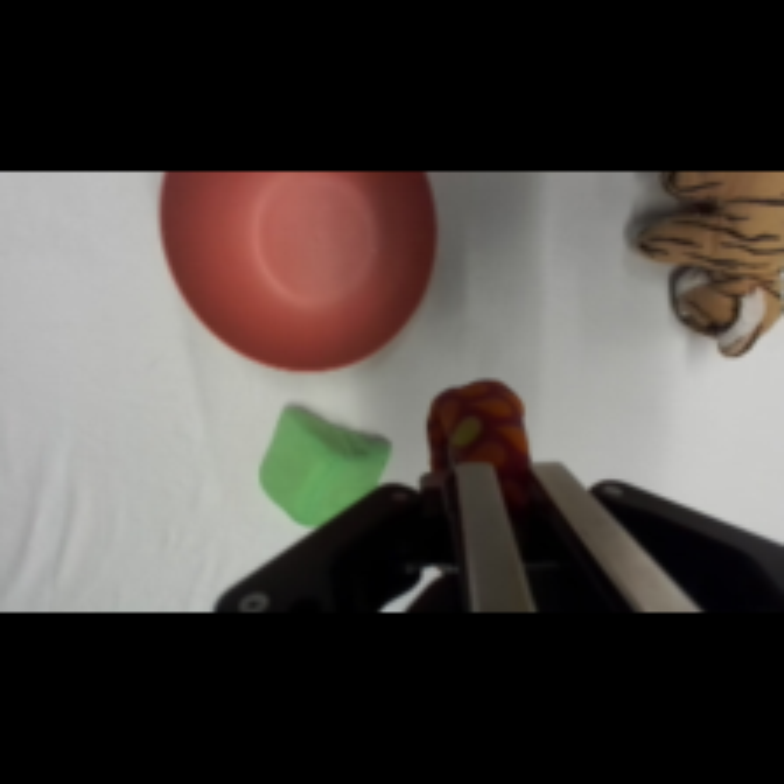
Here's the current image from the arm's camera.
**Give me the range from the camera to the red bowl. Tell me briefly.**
The red bowl lies at roughly 32.2 cm from the camera.

